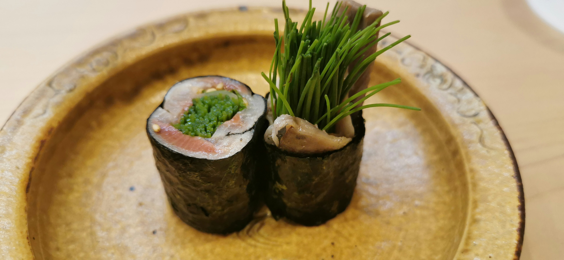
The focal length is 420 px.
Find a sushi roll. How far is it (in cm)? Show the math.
Position in the image: (208, 151)
Edges: (204, 77), (215, 233)
Apparent size = sqrt((215 - 204)**2 + (233 - 77)**2) = 156 px
Actual size ~ 4.7 cm
Depth = focal length * actual size / apparent size = 420 * 4.7 / 156 = 12.7 cm
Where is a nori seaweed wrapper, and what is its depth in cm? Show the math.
Position in the image: (211, 185)
Edges: (161, 179), (257, 187)
Apparent size = sqrt((257 - 161)**2 + (187 - 179)**2) = 96 px
Actual size ~ 3.0 cm
Depth = focal length * actual size / apparent size = 420 * 3.0 / 96 = 13.1 cm
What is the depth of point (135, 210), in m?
0.14
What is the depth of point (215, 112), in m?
0.13
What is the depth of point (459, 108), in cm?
15.3
